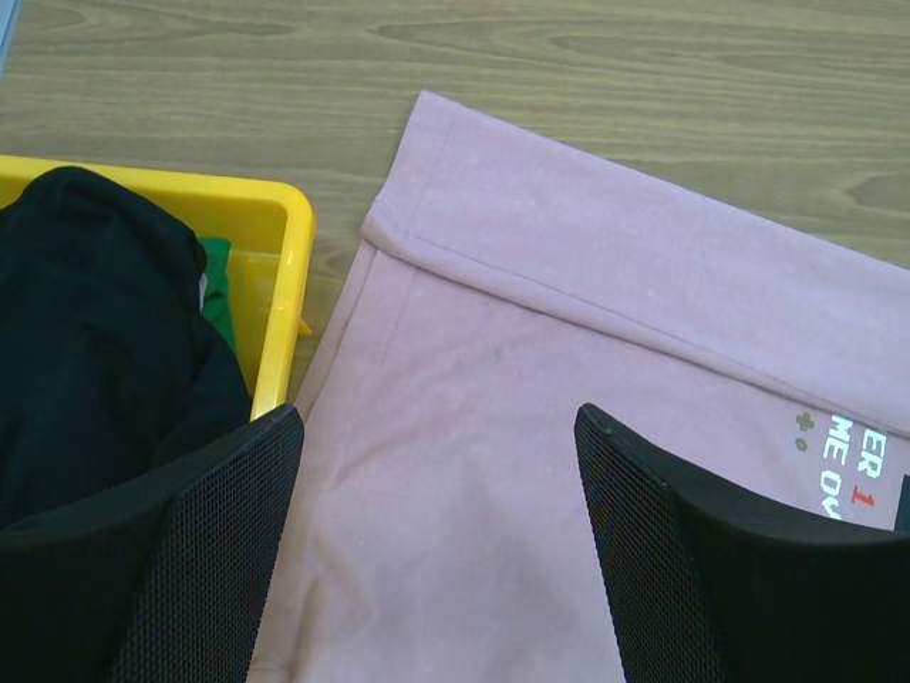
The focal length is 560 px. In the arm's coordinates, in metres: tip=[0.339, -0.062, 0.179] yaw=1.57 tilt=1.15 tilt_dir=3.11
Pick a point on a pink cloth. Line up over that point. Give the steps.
Pink cloth: pixel (535, 278)
Where the gripper would land: (430, 462)
Error right in the picture ≈ 0.061 m
Error up in the picture ≈ 0.106 m
Picture right, in the arm's axes = (cos(yaw), sin(yaw)) = (cos(1.57), sin(1.57)) = (0.001, 1.000)
Picture up, in the arm's axes = (-sin(yaw), cos(yaw)) = (-1.000, 0.001)
Move = error right × picture right + error up × picture up = 0.061 × (0.001, 1.000) + 0.106 × (-1.000, 0.001) = (-0.106, 0.061) m
Target = tip + move = (0.339, -0.062) + (-0.106, 0.061) = (0.233, -0.001) m
Distance to move = √((-0.106)² + 0.061²) = 0.122 m
Lined up to begin with (within 0.02 m)? 0.122 ≥ 0.02, so no
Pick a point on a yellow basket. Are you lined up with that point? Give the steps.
Yellow basket: pixel (266, 221)
Where the gripper would land: (430, 462)
Error right in the picture ≈ -0.087 m
Error up in the picture ≈ 0.120 m
Picture right, in the arm's axes = (cos(yaw), sin(yaw)) = (cos(1.57), sin(1.57)) = (0.001, 1.000)
Picture up, in the arm's axes = (-sin(yaw), cos(yaw)) = (-1.000, 0.001)
Move = error right × picture right + error up × picture up = -0.087 × (0.001, 1.000) + 0.120 × (-1.000, 0.001) = (-0.120, -0.087) m
Target = tip + move = (0.339, -0.062) + (-0.120, -0.087) = (0.219, -0.149) m
Distance to move = √((-0.120)² + (-0.087)²) = 0.148 m
Lined up (within 0.02 m)? 0.148 ≥ 0.02, so no
